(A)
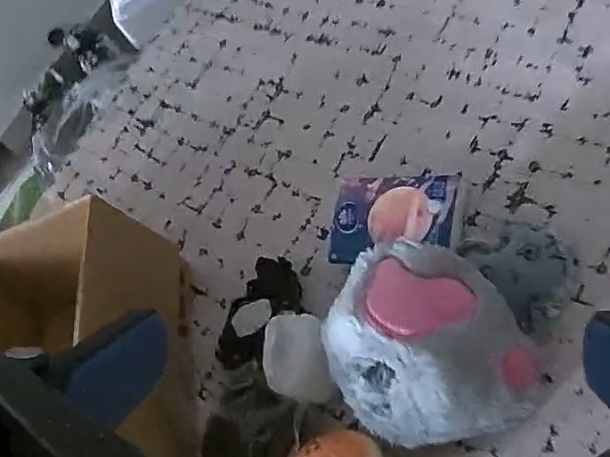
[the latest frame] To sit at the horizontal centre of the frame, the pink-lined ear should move left.
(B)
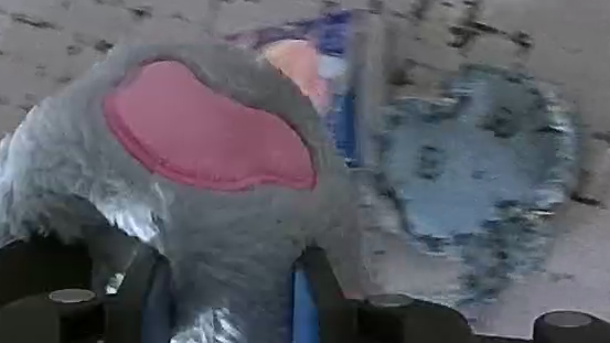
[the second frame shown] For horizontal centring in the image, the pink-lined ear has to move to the right.
